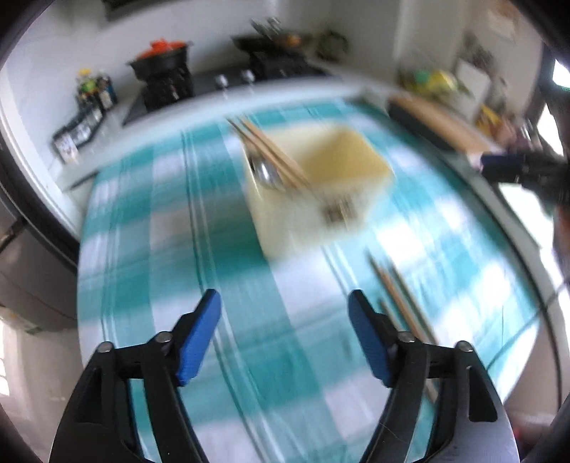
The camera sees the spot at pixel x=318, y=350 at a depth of 233 mm.
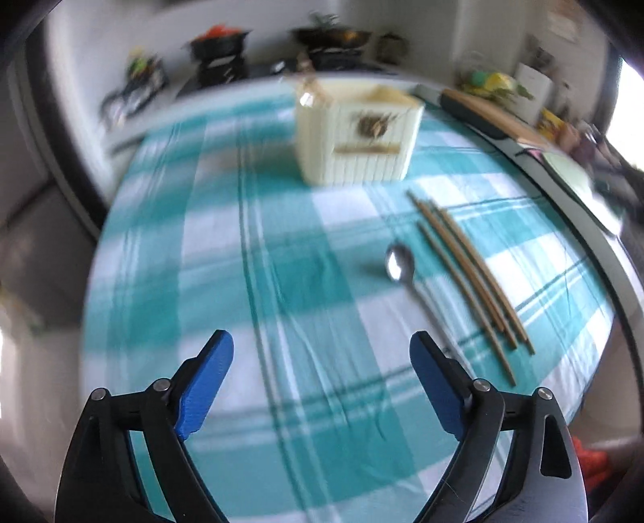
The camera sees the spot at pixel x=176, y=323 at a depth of 217 mm.
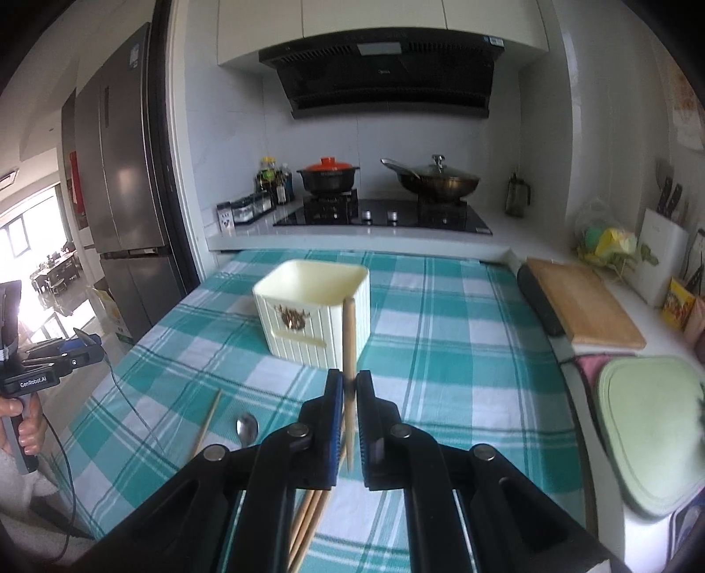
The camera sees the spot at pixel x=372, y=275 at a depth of 679 mm.
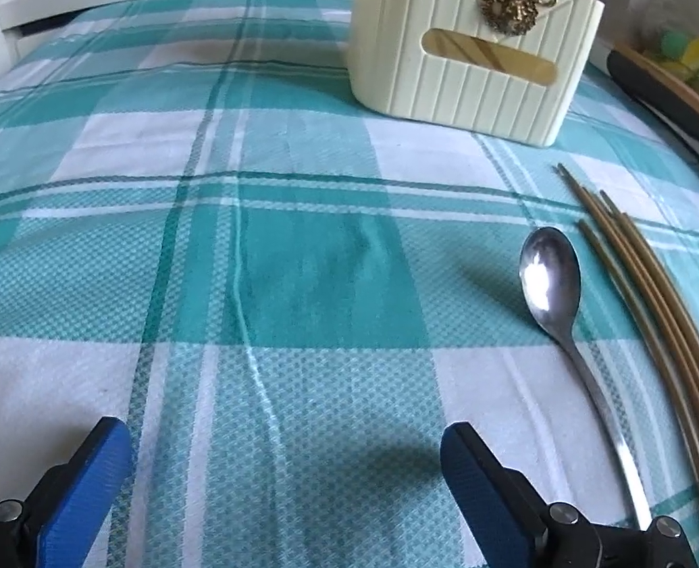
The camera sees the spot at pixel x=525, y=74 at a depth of 235 mm.
